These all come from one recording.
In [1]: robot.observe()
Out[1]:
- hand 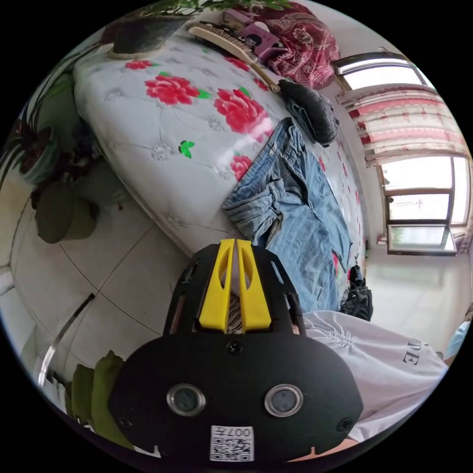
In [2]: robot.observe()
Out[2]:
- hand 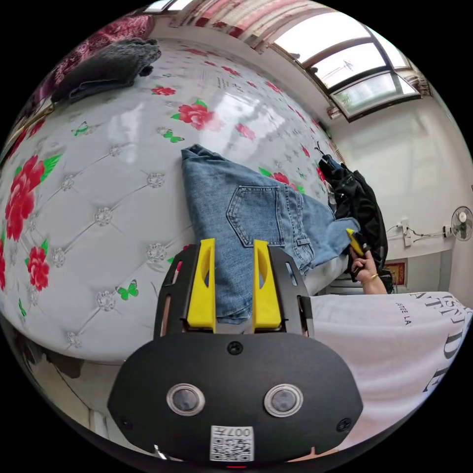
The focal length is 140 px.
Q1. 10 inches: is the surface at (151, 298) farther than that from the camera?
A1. No.

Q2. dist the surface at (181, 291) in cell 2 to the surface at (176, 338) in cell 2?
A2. 1.2 inches.

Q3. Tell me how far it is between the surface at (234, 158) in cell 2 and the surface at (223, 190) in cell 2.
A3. 5.4 inches.

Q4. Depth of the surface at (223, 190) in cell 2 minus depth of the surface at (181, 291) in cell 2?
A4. 6.1 inches.

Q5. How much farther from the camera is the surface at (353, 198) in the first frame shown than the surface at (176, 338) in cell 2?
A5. 37.1 inches.

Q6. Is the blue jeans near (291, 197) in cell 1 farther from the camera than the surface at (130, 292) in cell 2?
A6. Yes.

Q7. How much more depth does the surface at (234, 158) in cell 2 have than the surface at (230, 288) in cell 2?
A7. 4.6 inches.

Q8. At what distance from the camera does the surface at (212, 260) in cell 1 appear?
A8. 3.8 inches.

